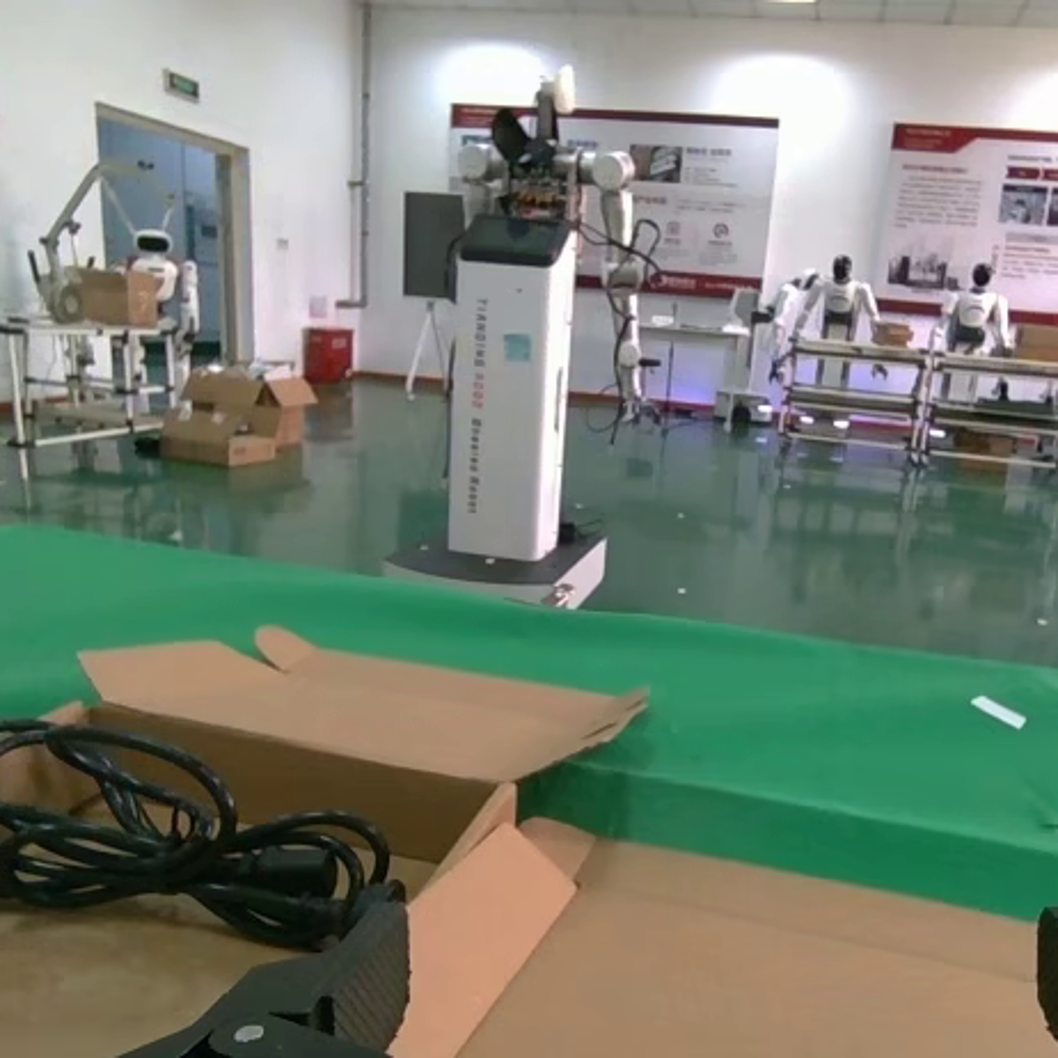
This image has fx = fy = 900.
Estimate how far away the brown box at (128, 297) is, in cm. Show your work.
True size ≈ 37.2 cm
Endpoints: (81, 297), (156, 297)
Size in pixels = 156 - 81 = 75 px
Distance = focal length × true size / size in pixels = 900 × 37.2 / 75 = 446.4 cm
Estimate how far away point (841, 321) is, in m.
6.026
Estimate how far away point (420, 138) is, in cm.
658.8
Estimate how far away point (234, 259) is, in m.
6.160
